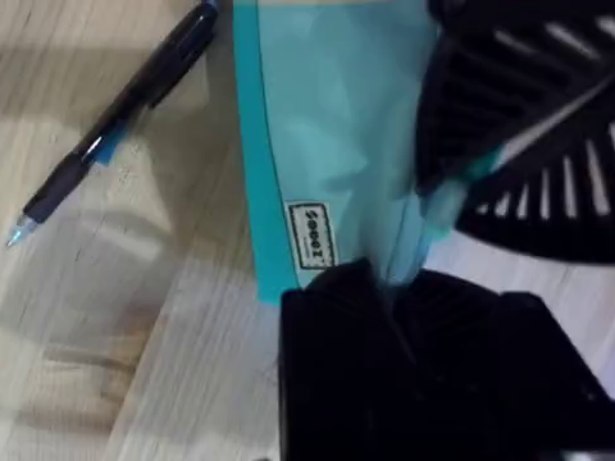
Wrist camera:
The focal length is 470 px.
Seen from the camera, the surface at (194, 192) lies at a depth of 23.3 centimetres.
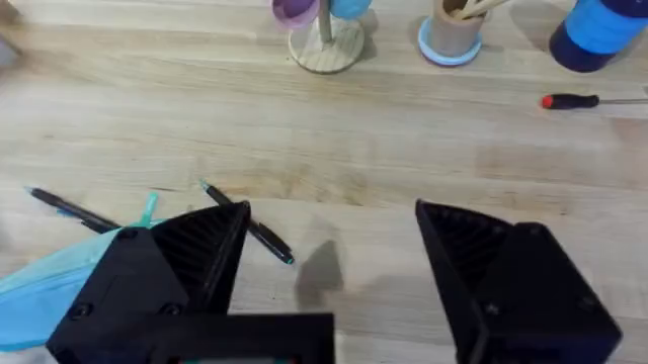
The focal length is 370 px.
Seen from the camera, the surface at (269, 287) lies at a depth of 39.8 centimetres.
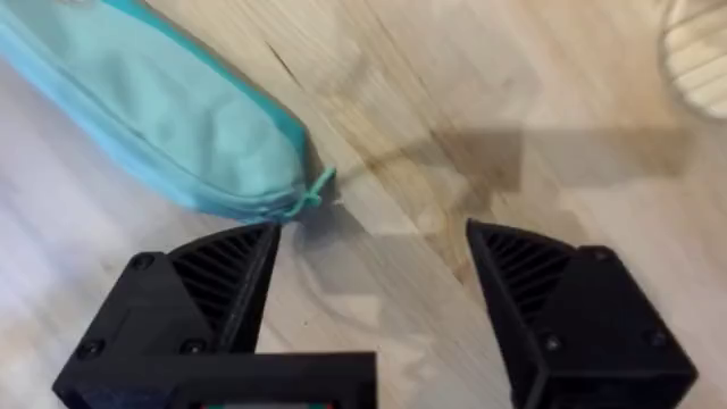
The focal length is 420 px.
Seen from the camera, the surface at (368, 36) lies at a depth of 26.7 centimetres.
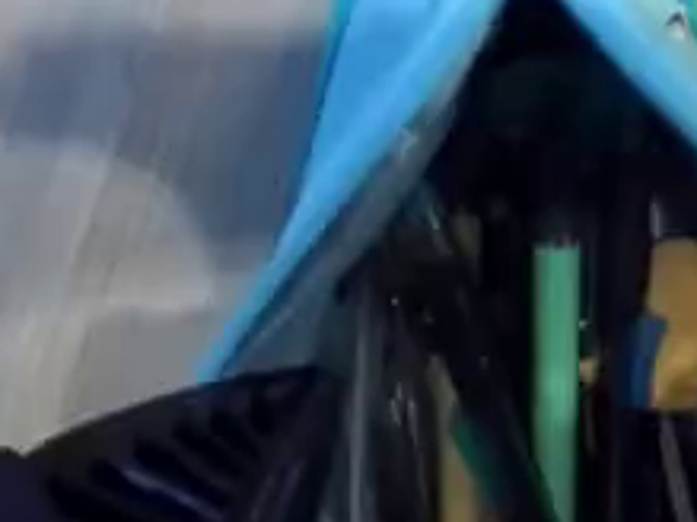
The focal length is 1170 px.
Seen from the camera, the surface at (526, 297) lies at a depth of 25.3 centimetres.
